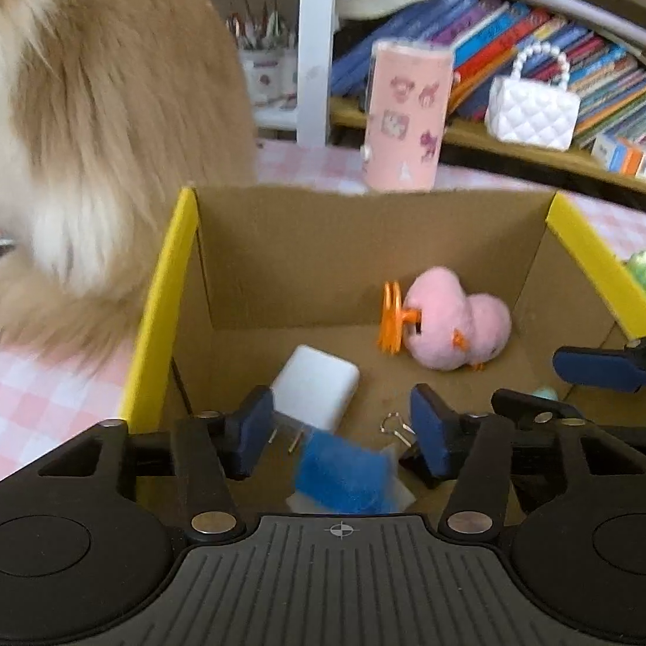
Operator: Which side should I shove the pink plush chick from, left or right, so it slides out of the frame across the more distant side edge?
Robot: right
Operator: Making a two-panel strip of the orange clip and the fluffy cat arranged as they are in the photo, which panel goes on the right, the fluffy cat or the orange clip?
Robot: the orange clip
Operator: From the camera's view, the white block near (316, 386) is on which side of the pink plush chick: left or right?
Robot: left
Operator: Assuming x increases rightward, does the fluffy cat have a larger x-coordinate than the image's centre pixel?
Robot: no
